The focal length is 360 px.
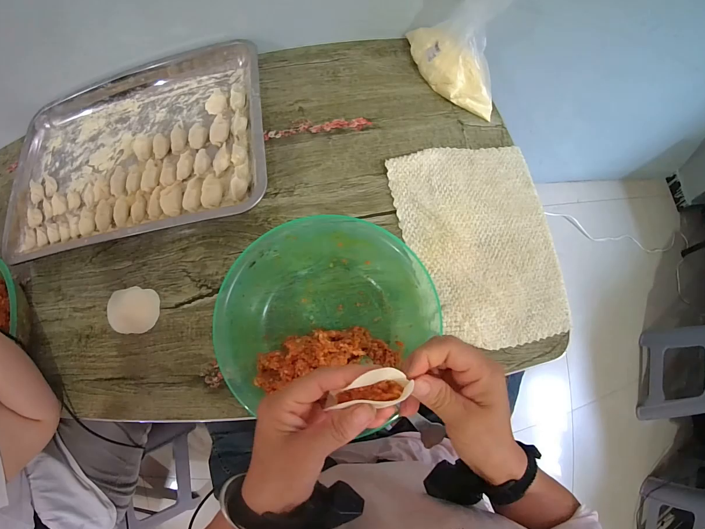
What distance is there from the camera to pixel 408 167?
482mm

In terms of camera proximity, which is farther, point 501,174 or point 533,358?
point 501,174

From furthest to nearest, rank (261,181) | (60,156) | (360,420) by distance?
(60,156)
(261,181)
(360,420)

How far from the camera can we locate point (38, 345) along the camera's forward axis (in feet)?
1.281

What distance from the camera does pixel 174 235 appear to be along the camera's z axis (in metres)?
0.454

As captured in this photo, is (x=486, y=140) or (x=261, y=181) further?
(x=486, y=140)

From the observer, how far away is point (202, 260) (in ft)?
1.465

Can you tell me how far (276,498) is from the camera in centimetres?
20.6

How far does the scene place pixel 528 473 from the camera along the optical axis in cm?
24.0

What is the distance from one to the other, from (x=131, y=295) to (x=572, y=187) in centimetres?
167.3

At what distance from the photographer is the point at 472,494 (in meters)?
0.265

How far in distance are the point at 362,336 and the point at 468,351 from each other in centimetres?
18.6

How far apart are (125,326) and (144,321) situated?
0.111 ft

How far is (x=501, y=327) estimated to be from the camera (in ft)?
1.413

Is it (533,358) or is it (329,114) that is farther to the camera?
(329,114)

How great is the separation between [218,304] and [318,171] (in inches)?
9.31

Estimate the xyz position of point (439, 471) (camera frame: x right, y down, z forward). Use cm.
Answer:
(8.6, 18.7, 28.2)

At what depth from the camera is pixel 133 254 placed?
44.7cm

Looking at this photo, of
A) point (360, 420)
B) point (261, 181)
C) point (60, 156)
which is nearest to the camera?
point (360, 420)

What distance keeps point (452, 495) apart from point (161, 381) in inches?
14.80

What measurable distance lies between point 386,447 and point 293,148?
0.435m

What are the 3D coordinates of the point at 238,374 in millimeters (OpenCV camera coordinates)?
(-118, 117, 350)

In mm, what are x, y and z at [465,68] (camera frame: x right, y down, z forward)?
(193, -316, 499)
